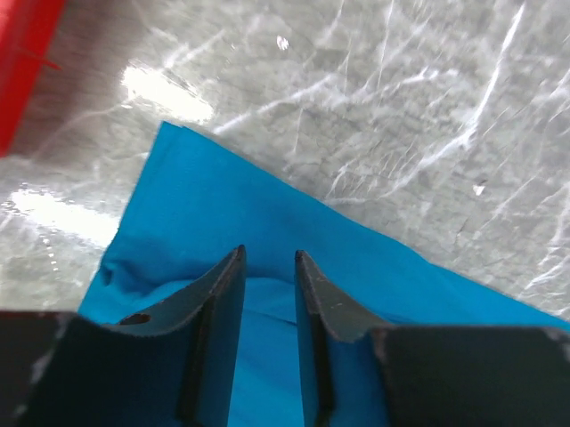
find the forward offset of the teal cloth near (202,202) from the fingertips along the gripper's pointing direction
5.9 cm or so.
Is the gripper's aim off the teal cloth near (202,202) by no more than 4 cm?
No
